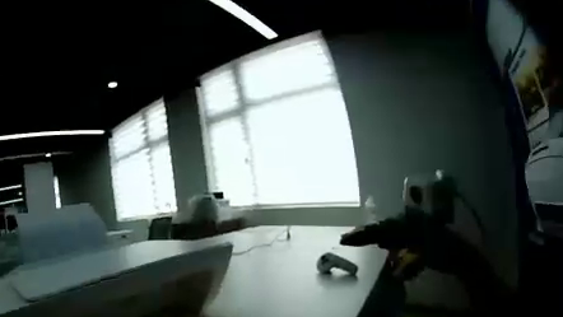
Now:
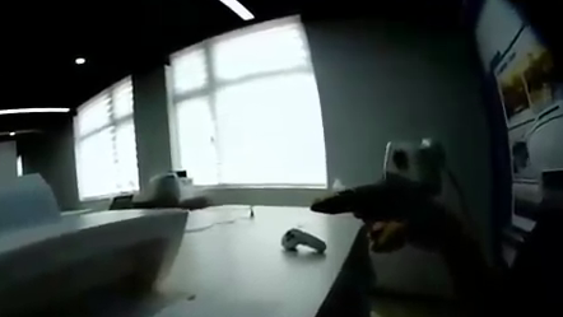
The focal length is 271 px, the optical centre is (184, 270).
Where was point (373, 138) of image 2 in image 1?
[402, 153]
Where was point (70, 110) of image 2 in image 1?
[105, 132]
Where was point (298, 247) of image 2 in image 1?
[332, 270]
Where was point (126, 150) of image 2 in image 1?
[163, 172]
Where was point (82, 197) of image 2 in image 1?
[120, 218]
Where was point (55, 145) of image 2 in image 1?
[91, 166]
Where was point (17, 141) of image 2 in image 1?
[53, 163]
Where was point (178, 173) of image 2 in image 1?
[215, 195]
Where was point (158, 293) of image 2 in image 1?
[206, 316]
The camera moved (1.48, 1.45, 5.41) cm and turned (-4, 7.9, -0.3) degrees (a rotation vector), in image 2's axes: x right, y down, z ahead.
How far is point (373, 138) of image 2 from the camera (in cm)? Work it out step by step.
Same point in image 1: (402, 153)
Lens distortion: too large to triangulate
Estimated depth: about 160.3 cm
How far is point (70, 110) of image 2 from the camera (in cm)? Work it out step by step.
Same point in image 1: (105, 132)
Lens distortion: too large to triangulate
Estimated depth: about 411.8 cm
